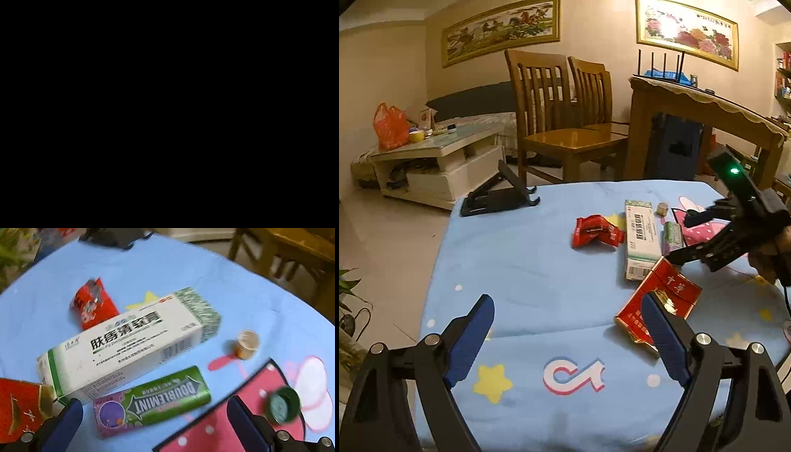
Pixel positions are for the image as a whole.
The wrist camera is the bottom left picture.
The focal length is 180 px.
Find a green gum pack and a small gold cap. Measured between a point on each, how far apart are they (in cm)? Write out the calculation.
Green gum pack: pixel (155, 402), depth ≈ 12.1 cm
Small gold cap: pixel (247, 344), depth ≈ 14.0 cm
Gap across the image ≈ 9.0 cm
Depth gap = 14.0 - 12.1 = 1.9 cm
Distance = √(gap across the image² + depth gap²) = √(9.0² + 1.9²) = 9.2 cm
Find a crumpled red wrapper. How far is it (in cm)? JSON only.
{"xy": [93, 302], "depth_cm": 16.7}
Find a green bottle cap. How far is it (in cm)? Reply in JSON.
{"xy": [284, 405], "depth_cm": 11.4}
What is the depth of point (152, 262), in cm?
22.7
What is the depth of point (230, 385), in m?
0.131
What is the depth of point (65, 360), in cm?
12.8
